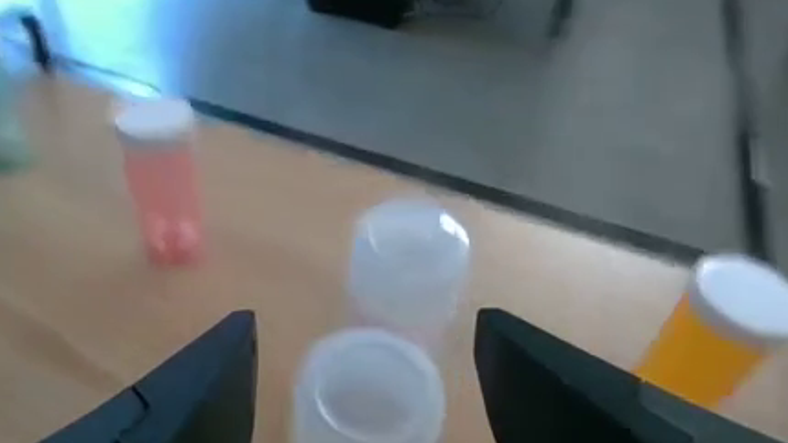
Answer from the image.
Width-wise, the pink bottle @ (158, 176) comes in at 1.0 inches.
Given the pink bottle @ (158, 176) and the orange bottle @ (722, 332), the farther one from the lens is the pink bottle.
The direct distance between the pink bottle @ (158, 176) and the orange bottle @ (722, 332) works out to 6.6 inches.
